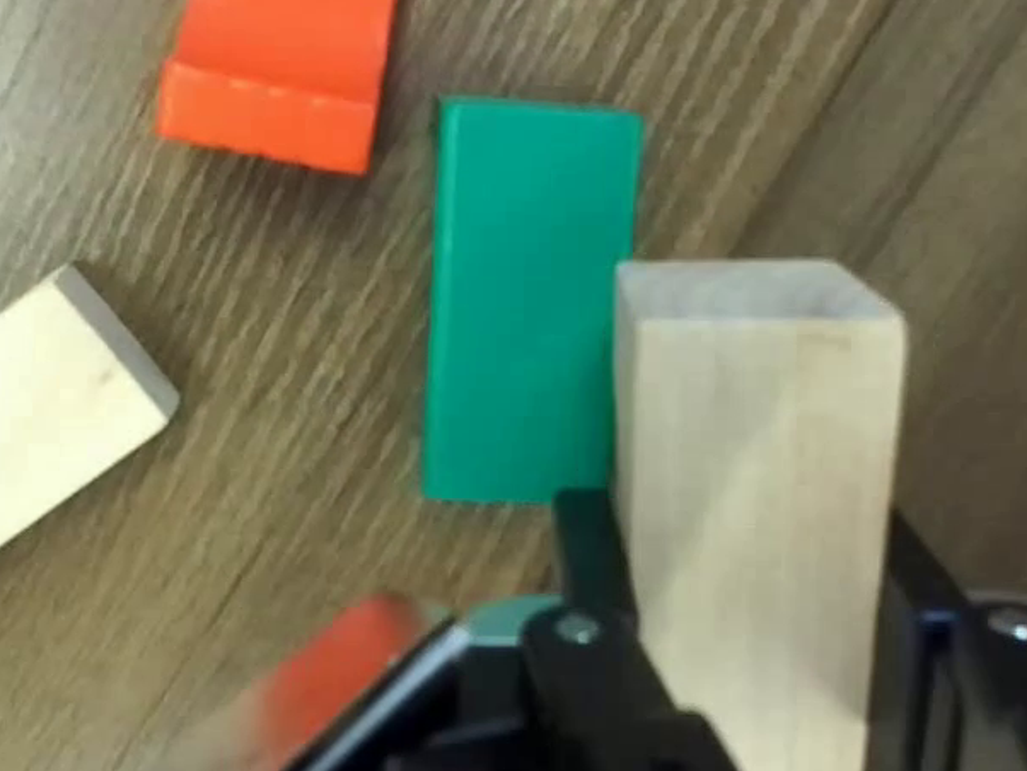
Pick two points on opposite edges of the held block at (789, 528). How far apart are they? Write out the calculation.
True span ≈ 3.2 cm
Opposite edges: (621, 528), (886, 528)
Span in the image = 886 - 621 = 265 px
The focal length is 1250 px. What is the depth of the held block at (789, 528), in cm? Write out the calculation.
Distance from the camera = focal length · true span / span in the image = 1250 · 3.2 / 265 = 15.1 cm
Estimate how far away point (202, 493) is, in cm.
22.1
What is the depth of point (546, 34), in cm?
20.3
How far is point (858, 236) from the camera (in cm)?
21.8
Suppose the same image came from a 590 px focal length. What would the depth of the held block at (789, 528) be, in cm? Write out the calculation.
Distance from the camera = focal length · true span / span in the image = 590 · 3.2 / 265 = 7.1 cm
